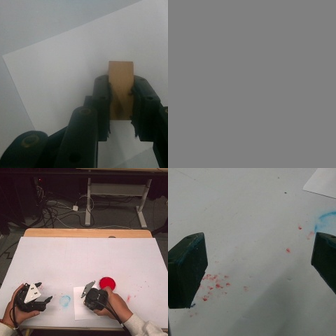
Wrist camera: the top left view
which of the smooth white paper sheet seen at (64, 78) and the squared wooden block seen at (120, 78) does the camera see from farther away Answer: The smooth white paper sheet sits farther back.
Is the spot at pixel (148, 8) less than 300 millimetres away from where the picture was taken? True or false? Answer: True
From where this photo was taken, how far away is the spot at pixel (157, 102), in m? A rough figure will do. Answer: Close to 0.07 metres.
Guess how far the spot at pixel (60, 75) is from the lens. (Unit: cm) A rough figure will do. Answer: 12 centimetres from the camera.
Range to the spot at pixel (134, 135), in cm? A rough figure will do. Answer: Looks like 11 centimetres.
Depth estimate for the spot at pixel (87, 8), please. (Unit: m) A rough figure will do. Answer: About 0.12 metres.
